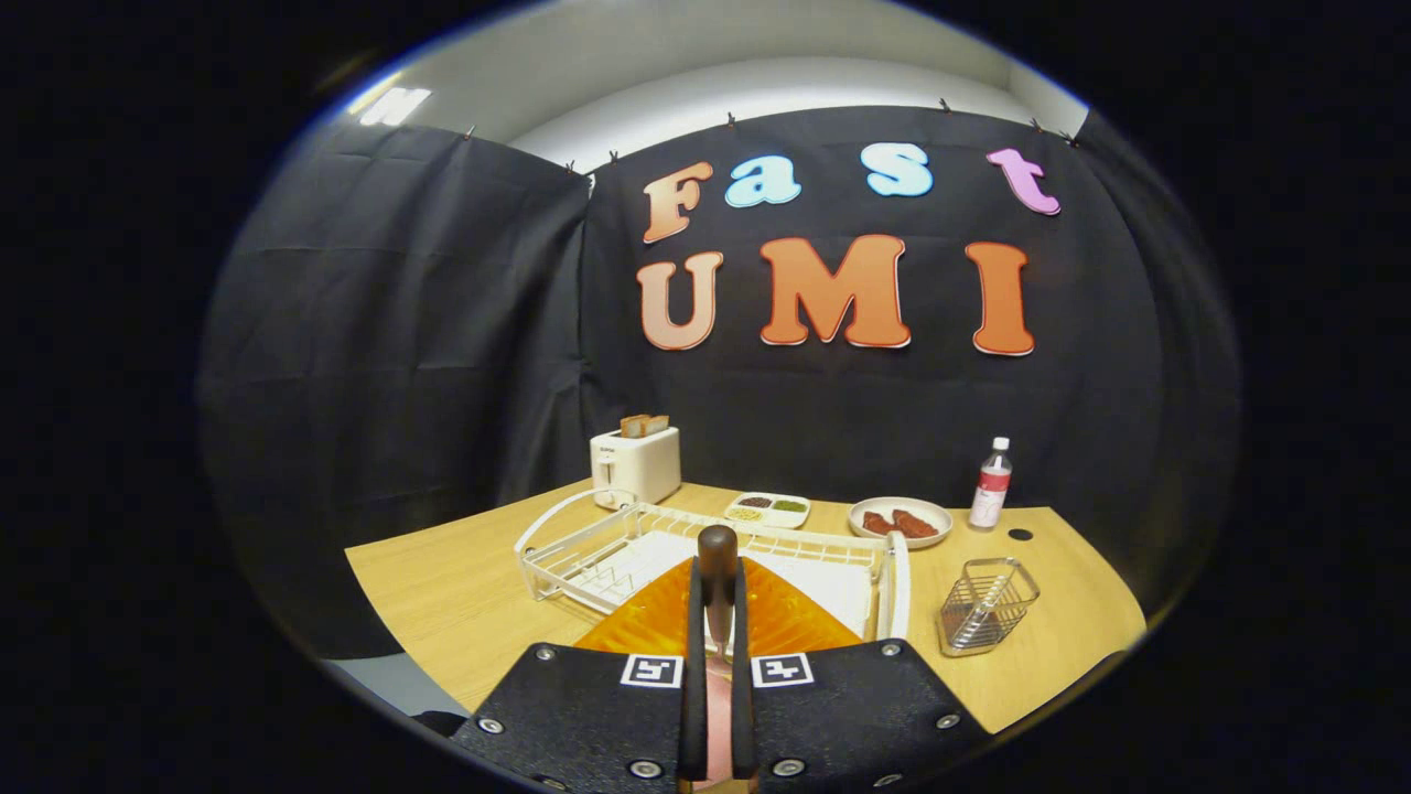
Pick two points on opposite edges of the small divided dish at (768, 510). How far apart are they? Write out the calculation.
True size ≈ 14.7 cm
Edge pixels: (728, 505), (808, 514)
Size in pixels = √((808 - 728)² + (514 - 505)²) = 81 px
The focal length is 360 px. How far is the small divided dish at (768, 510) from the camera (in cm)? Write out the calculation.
Distance = focal length × true size / size in pixels = 360 × 14.7 / 81 = 65.3 cm
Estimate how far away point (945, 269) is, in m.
0.590
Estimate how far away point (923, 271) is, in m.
0.614
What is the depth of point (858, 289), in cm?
68.4
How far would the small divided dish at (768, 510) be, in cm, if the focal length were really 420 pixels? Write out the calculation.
Distance = focal length × true size / size in pixels = 420 × 14.7 / 81 = 76.2 cm
